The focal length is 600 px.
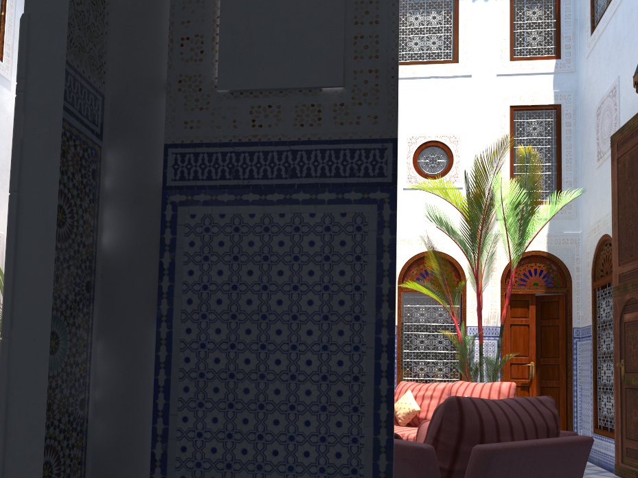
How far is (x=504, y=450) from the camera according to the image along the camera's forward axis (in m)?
1.60

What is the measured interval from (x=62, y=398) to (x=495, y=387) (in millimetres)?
3536

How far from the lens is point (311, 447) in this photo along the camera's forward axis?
1.10 metres

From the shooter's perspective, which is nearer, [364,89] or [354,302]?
[354,302]

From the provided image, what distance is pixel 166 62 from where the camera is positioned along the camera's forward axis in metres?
1.32

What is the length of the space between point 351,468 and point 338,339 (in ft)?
0.80

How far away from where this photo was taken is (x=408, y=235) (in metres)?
5.85

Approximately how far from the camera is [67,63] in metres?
1.17

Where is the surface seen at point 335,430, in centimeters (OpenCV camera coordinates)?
(3, 36, 110)

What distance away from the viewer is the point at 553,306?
5617 millimetres

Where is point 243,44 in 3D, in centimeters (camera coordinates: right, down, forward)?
(-15, -39, 129)

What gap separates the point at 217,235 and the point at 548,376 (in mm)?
5066

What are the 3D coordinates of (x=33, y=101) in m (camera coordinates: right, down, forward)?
(-0.45, -0.21, 1.00)

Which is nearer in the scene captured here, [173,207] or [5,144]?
[173,207]

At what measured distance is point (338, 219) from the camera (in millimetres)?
1188

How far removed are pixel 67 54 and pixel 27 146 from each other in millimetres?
270

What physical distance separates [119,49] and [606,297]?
488 cm

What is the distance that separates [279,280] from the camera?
1.18 m

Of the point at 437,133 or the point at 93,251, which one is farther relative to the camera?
the point at 437,133

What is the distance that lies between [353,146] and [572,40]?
5650 millimetres

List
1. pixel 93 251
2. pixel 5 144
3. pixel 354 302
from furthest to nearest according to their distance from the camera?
pixel 5 144, pixel 93 251, pixel 354 302

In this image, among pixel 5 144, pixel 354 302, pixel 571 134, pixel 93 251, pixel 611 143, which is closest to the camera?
pixel 354 302

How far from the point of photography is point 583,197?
5630 millimetres
